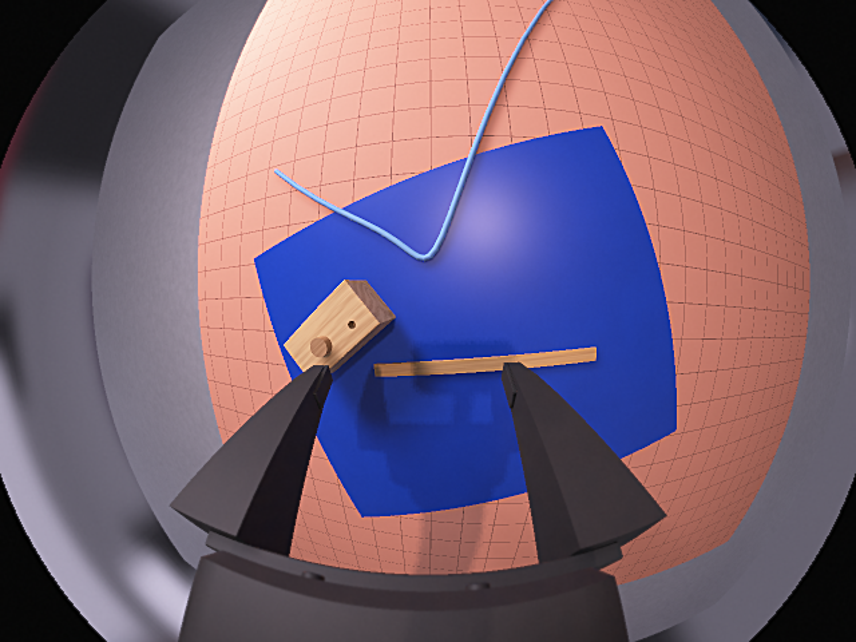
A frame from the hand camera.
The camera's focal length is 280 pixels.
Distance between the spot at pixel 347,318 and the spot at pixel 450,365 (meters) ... 0.086 meters
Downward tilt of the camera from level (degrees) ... 78°
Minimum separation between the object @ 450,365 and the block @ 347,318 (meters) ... 0.017 meters
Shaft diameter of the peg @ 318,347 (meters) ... 0.014 meters
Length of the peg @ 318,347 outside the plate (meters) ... 0.008 meters
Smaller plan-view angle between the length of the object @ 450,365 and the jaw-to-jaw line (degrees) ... 4°
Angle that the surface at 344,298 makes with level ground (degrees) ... 0°
